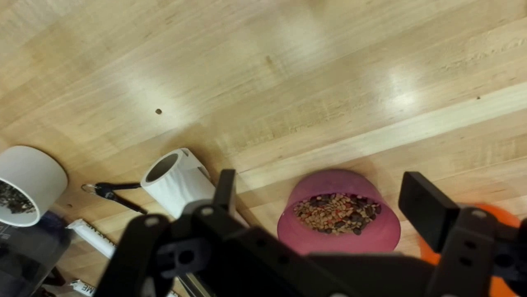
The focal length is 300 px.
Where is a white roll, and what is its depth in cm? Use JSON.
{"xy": [181, 177], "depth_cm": 28.3}
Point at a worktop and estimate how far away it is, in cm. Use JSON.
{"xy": [288, 95], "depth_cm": 26.9}
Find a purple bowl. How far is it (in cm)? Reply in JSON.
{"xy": [337, 243], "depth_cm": 34.2}
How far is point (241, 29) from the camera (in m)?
0.24
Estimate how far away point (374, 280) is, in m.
0.08
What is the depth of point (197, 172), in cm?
30.0
